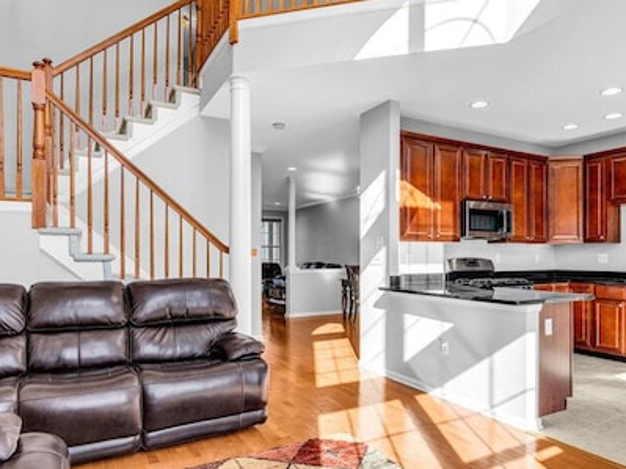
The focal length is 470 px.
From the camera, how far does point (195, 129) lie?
5.25 meters

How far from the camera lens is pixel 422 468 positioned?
8.13 feet

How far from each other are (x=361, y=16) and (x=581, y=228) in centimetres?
392

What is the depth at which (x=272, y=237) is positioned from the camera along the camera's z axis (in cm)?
1535

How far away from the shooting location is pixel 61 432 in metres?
2.57

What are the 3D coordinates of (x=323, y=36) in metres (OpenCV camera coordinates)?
(0.10, -1.48, 3.62)

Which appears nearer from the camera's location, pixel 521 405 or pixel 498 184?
pixel 521 405

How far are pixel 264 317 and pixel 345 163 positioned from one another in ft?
10.6

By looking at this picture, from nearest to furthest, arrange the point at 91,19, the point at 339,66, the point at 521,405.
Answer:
the point at 521,405 → the point at 339,66 → the point at 91,19

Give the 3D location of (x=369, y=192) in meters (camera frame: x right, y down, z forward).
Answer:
(0.57, -0.41, 4.66)

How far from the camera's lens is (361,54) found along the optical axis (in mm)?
3511

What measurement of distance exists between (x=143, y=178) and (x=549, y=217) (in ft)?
15.4

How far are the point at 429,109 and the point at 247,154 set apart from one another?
1.85 meters

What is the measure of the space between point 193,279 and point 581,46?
3213mm

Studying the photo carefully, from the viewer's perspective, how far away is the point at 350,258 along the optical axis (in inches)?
471

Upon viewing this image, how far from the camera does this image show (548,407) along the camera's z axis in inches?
122

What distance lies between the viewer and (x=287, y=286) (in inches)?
345

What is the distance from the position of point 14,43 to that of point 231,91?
3.43 meters

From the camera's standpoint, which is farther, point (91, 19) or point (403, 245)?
point (91, 19)

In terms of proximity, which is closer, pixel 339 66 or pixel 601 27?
pixel 601 27

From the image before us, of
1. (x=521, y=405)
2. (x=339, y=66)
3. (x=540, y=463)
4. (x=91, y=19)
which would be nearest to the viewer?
(x=540, y=463)

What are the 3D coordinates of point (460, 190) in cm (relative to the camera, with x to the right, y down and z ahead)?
(161, -47, 503)

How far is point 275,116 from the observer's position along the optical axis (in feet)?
16.6
